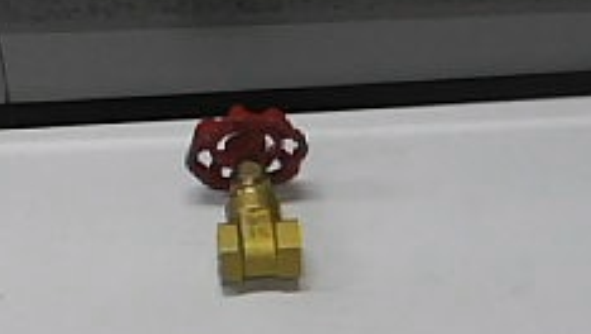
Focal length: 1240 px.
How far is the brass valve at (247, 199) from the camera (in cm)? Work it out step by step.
Real size ≈ 7.4 cm
Endpoints: (247, 112), (247, 282)
Apparent size = 282 − 112 = 170 px
Depth = focal length × real size ÷ apparent size = 1240 × 7.4 ÷ 170 = 54.0 cm
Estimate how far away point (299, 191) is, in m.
0.556
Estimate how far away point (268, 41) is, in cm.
57.6
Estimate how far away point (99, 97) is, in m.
0.590
